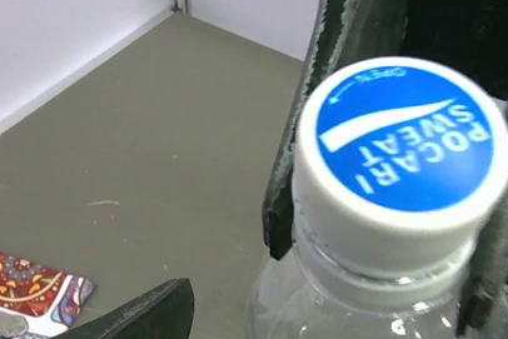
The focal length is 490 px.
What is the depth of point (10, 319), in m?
0.527
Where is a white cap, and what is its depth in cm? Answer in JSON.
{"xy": [402, 170], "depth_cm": 6.3}
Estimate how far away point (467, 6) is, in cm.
12.6
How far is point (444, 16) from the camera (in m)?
0.130
